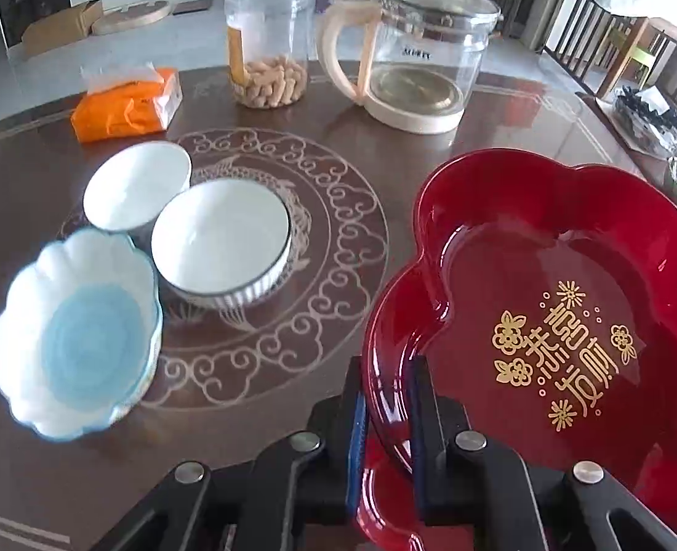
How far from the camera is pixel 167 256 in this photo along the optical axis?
279 mm

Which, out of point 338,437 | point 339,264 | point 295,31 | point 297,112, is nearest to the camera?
point 338,437

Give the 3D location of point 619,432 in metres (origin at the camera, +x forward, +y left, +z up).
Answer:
(0.114, -0.113, -0.066)

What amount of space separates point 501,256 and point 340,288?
18.5cm

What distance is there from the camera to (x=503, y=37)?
196.9 centimetres

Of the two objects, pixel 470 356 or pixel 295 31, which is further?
pixel 295 31

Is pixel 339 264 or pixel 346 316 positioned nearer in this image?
pixel 346 316

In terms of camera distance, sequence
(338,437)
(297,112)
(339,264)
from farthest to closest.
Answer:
(297,112)
(339,264)
(338,437)

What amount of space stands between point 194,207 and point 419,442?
0.288 m

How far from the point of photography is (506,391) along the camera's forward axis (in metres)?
0.127

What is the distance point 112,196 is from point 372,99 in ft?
1.074

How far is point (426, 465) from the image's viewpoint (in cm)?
6.5

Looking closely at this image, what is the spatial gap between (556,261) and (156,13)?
272.8 centimetres

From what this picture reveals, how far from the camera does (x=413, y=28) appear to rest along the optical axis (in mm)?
350

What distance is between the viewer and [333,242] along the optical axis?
1.159ft

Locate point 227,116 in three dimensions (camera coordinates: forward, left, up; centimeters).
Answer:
(45.6, 15.2, 20.7)

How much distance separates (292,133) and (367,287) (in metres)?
0.230

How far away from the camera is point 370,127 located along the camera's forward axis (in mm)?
456

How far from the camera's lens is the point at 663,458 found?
10.2 centimetres

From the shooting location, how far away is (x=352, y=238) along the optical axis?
0.358 meters

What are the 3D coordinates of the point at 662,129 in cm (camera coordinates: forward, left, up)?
(60.3, -75.6, 35.5)

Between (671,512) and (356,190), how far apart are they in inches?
14.83

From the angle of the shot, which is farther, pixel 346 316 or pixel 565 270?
pixel 346 316
